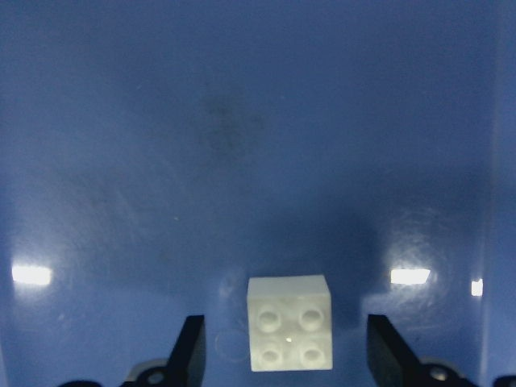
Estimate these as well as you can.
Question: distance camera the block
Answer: roughly 14.7 centimeters

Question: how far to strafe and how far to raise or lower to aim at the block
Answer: 0.1 centimeters to the left, 1.4 centimeters up

